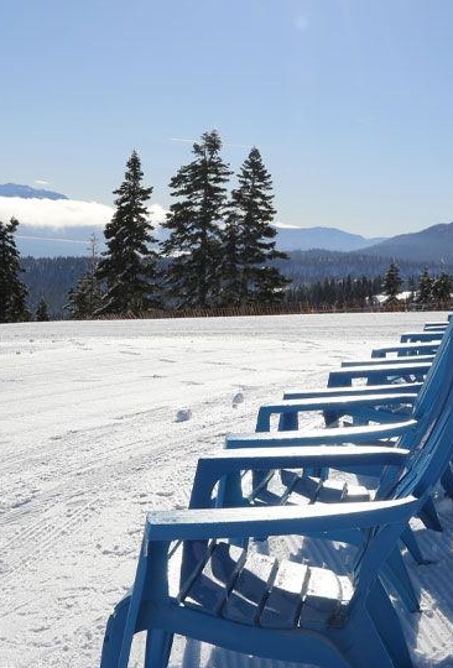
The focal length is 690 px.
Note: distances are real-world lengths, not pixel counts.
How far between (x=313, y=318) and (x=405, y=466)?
17152 mm

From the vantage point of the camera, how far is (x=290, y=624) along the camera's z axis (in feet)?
5.87

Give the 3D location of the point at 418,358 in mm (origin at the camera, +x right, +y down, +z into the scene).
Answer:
(1418, 177, 5101)

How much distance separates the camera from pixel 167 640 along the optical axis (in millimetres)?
2299

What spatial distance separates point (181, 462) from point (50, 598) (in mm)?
1975

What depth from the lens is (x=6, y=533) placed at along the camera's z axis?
3568 mm

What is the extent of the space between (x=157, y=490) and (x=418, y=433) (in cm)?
203

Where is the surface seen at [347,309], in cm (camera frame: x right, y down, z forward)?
(570, -115, 3259)

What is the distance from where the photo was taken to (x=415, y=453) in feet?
7.77

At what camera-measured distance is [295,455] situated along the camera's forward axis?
2.08 meters

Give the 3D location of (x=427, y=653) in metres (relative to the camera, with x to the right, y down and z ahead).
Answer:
(0.68, 1.08, 2.38)

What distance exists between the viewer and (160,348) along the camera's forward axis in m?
12.1

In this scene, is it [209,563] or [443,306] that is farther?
[443,306]

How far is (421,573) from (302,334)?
11945 mm

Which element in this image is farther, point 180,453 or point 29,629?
point 180,453

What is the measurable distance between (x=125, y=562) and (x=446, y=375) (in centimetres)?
171

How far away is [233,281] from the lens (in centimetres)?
4177

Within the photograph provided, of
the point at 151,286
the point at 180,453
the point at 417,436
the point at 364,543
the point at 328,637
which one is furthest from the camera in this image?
the point at 151,286

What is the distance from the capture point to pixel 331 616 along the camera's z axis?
184 cm

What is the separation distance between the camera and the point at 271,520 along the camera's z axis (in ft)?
5.29

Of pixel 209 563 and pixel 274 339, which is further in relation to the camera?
pixel 274 339

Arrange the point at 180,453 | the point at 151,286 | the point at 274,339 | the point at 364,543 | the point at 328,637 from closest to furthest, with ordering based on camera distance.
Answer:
1. the point at 328,637
2. the point at 364,543
3. the point at 180,453
4. the point at 274,339
5. the point at 151,286

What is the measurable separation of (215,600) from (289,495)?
1045 millimetres
